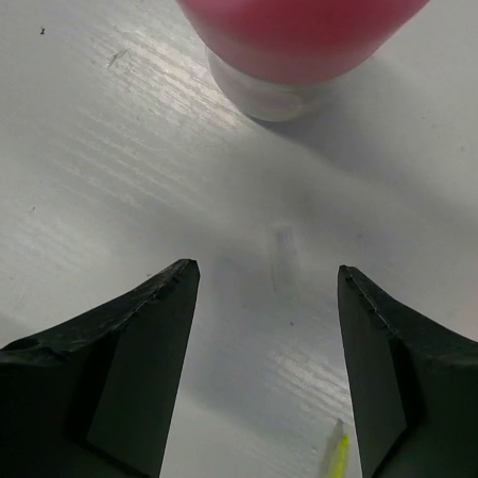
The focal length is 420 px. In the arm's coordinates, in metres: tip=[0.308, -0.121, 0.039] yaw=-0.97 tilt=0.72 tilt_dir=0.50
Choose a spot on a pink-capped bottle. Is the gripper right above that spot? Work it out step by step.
Pink-capped bottle: at (283, 31)
Going straight down, the gripper lands at: (261, 255)
Error right in the picture ≈ -0.002 m
Error up in the picture ≈ 0.057 m
Picture right, in the arm's axes = (cos(yaw), sin(yaw)) = (cos(-0.97), sin(-0.97)) = (0.565, -0.825)
Picture up, in the arm's axes = (-sin(yaw), cos(yaw)) = (0.825, 0.565)
Move = error right × picture right + error up × picture up = -0.002 × (0.565, -0.825) + 0.057 × (0.825, 0.565) = (0.046, 0.034) m
Goal = tip + move = (0.308, -0.121) + (0.046, 0.034) = (0.354, -0.087) m
Length of the move = √(0.046² + 0.034²) = 0.057 m
Lined up (within 0.02 m)? 0.057 ≥ 0.02, so no
